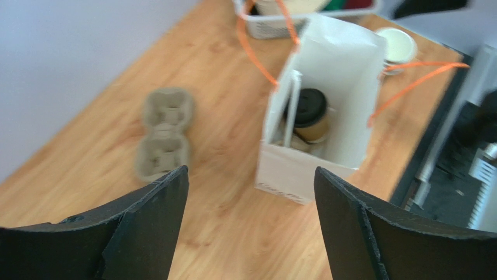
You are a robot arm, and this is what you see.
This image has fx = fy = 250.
Would you say the bag at (327, 64) is left or right of the gripper? Tell me briefly. Answer: The bag at (327, 64) lies to the gripper's right.
Under 70 cm from my fingertips to the coffee at (312, 119)? (yes/no) Answer: Yes
How much reach is still needed along the approach axis to get level with the bag at (327, 64)? Use a full sentence. Answer: The forward distance from the fingertips along the tool axis to the bag at (327, 64) is 29.7 cm.
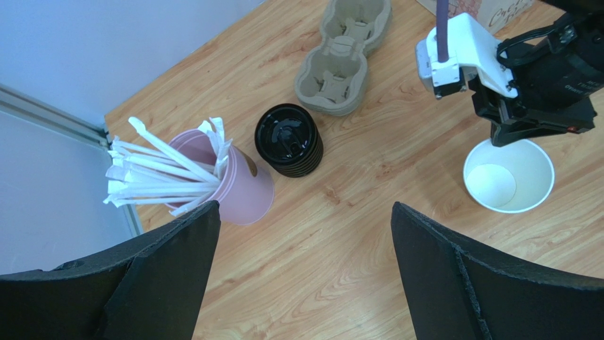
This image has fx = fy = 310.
Would you say the cup is left or right of the gripper? Tell me briefly. Answer: The cup lies to the gripper's right.
How much reach is still needed along the approach axis to get level with the cup? Use a full sentence. Answer: The forward distance from the fingertips along the tool axis to the cup is 17.9 cm.
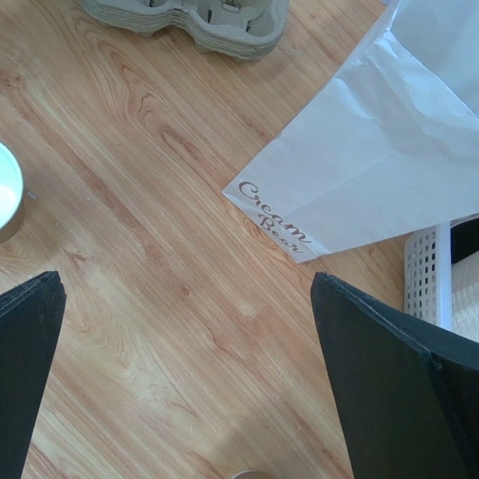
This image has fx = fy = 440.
Would you say the white basket at (428, 275) is left or right of the gripper? Tell me briefly. Answer: The white basket at (428, 275) lies to the gripper's right.
How much reach is still needed along the approach axis to get level with the white basket at (428, 275)? Use a full sentence. Answer: The forward distance from the fingertips along the tool axis to the white basket at (428, 275) is 15.0 cm.
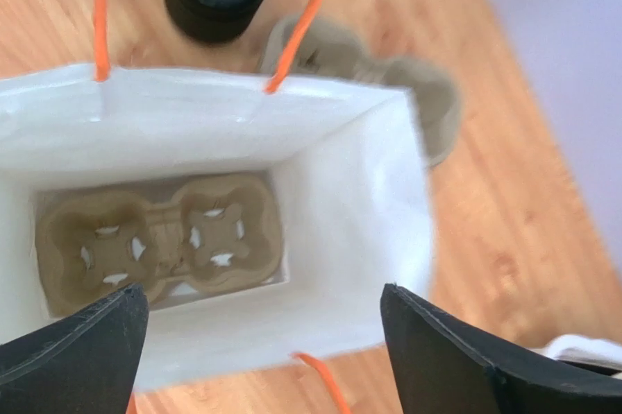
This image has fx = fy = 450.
Would you say the pulp carrier is left or right of the gripper? Tell me briefly. Answer: The pulp carrier lies to the gripper's left.
How much reach is still needed along the approach axis to get level with the pulp carrier? Use a full sentence. Answer: The forward distance from the fingertips along the tool axis to the pulp carrier is 18.3 cm.
